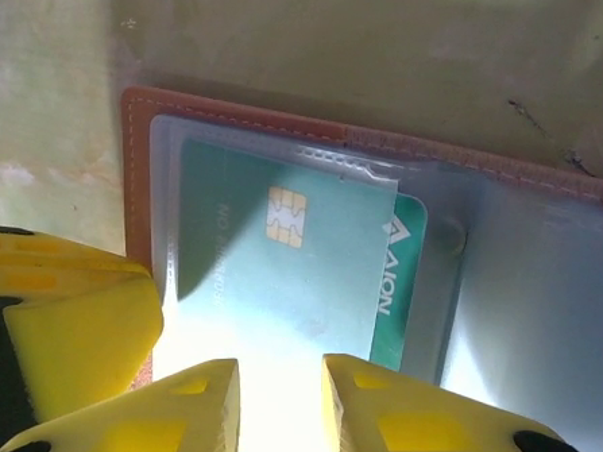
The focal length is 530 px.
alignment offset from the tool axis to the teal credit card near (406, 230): Right: 2.2 cm; up: 2.5 cm
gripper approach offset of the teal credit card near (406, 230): 1.0 cm
